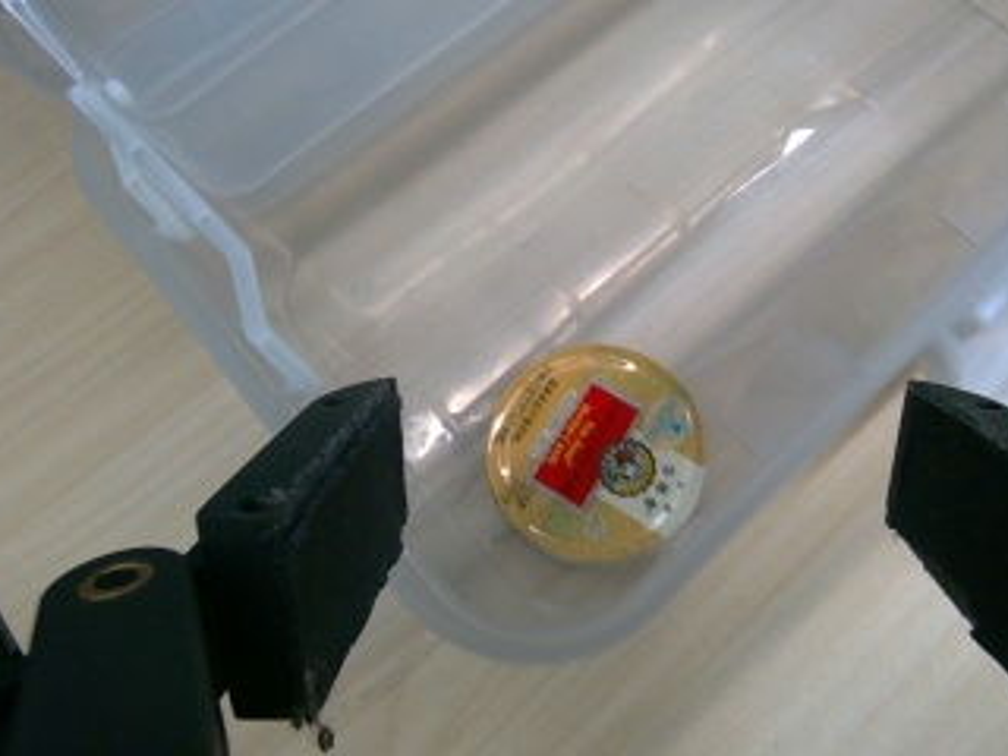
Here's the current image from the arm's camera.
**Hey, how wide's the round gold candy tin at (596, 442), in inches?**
2.6 in

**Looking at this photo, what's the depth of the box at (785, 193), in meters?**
0.270 m

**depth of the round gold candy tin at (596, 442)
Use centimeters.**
21.6 cm

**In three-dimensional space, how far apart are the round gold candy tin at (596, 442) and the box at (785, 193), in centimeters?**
13.1 cm

